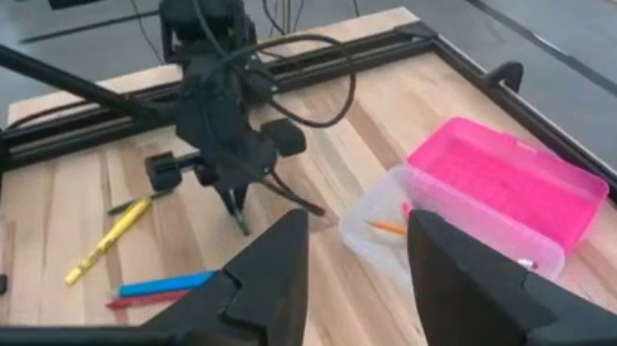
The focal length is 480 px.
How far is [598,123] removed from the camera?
203.8cm

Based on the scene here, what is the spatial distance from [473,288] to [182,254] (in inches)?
21.27

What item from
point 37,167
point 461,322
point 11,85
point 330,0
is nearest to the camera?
point 461,322

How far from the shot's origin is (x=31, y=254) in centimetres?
59.0

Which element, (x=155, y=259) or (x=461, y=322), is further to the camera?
(x=155, y=259)

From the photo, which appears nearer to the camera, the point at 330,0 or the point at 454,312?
the point at 454,312

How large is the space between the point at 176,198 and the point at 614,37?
2.71m

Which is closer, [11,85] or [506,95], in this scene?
[506,95]

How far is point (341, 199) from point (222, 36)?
10.30 inches

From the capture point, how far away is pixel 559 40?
254.2 centimetres

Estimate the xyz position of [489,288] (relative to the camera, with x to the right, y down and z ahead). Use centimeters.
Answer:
(2.6, 1.7, 7.0)

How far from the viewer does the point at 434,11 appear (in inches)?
112.83

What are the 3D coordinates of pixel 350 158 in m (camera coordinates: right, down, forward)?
(0.058, -0.021, 0.679)

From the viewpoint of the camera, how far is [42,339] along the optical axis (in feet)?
0.12

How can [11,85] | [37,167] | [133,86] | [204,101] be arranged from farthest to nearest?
[11,85] > [133,86] > [37,167] > [204,101]

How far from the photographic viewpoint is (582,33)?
2.58 m

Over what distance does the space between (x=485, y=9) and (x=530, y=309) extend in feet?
10.25

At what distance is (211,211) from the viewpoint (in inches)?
24.54

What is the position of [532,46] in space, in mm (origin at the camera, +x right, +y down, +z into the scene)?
(1192, -671, 2511)

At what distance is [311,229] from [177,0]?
11.81 inches

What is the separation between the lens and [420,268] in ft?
0.32

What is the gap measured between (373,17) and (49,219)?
68.8cm

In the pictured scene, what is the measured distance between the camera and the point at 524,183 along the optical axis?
2.031 ft
